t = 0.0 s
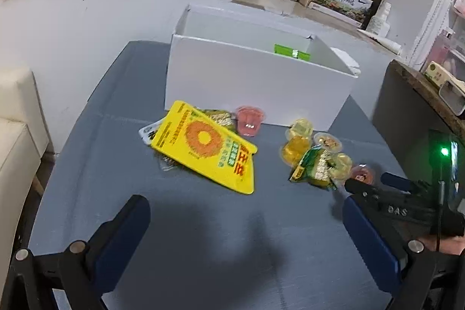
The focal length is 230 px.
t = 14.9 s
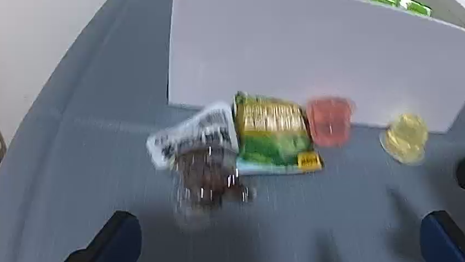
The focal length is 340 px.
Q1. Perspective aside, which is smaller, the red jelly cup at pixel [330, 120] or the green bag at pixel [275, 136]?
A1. The red jelly cup

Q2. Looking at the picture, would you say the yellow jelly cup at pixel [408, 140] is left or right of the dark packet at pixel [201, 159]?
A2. Right

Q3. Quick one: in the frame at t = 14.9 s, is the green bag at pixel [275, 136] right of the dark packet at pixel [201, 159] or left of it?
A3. Right

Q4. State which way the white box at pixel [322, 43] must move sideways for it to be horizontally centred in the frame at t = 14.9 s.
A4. Left

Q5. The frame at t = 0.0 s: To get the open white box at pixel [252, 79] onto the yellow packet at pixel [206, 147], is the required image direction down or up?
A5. Down

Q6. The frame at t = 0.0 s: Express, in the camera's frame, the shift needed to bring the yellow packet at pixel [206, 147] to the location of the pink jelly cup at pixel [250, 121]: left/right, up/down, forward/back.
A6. Right: 51 millimeters, then up: 33 millimeters, then forward: 76 millimeters

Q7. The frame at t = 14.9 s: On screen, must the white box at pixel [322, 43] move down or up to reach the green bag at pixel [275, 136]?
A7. Down

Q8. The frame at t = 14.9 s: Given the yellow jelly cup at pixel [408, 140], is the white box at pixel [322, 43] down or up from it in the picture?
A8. Up

